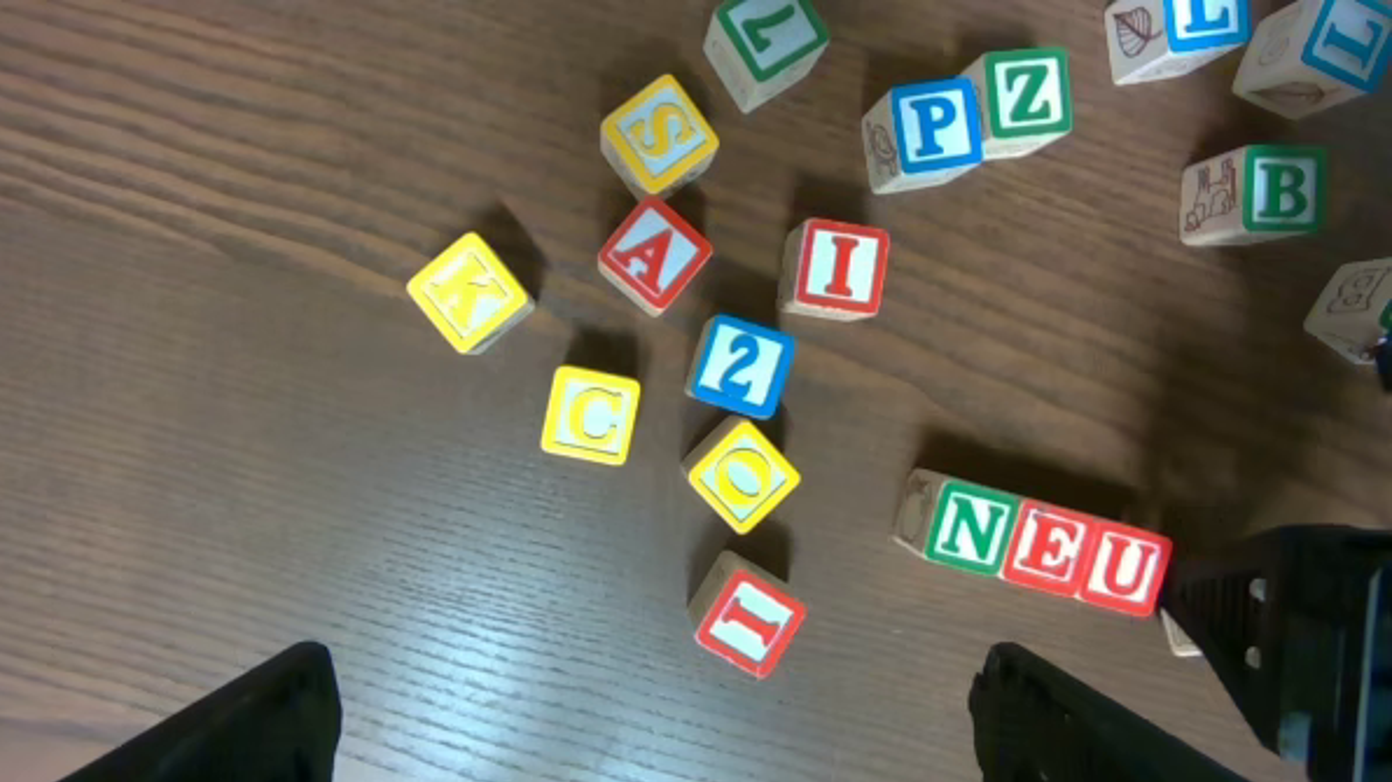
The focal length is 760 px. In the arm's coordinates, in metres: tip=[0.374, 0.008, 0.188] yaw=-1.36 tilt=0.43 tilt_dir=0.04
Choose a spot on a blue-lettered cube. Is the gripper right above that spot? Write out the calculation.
Blue-lettered cube: pixel (746, 351)
Where the gripper would land: (608, 490)
Offset right in the image ≈ 0.046 m
Offset up in the image ≈ 0.052 m
Image right, in the arm's axes = (cos(yaw), sin(yaw)) = (cos(-1.36), sin(-1.36)) = (0.209, -0.978)
Image up, in the arm's axes = (-sin(yaw), cos(yaw)) = (0.978, 0.209)
Move = offset right × image right + offset up × image up = 0.046 × (0.209, -0.978) + 0.052 × (0.978, 0.209) = (0.060, -0.034) m
New position = tip + move = (0.374, 0.008) + (0.060, -0.034) = (0.434, -0.026) m
Distance to move = √(0.060² + (-0.034)²) = 0.069 m
Lined up (within 0.02 m)? 0.069 ≥ 0.02, so no
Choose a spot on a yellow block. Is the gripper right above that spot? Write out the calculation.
Yellow block: pixel (594, 398)
Where the gripper would land: (608, 490)
Offset right in the image ≈ -0.006 m
Offset up in the image ≈ 0.036 m
Image right, in the arm's axes = (cos(yaw), sin(yaw)) = (cos(-1.36), sin(-1.36)) = (0.209, -0.978)
Image up, in the arm's axes = (-sin(yaw), cos(yaw)) = (0.978, 0.209)
Move = offset right × image right + offset up × image up = -0.006 × (0.209, -0.978) + 0.036 × (0.978, 0.209) = (0.034, 0.013) m
New position = tip + move = (0.374, 0.008) + (0.034, 0.013) = (0.408, 0.021) m
Distance to move = √(0.034² + 0.013²) = 0.036 m
Lined up (within 0.02 m)? 0.036 ≥ 0.02, so no
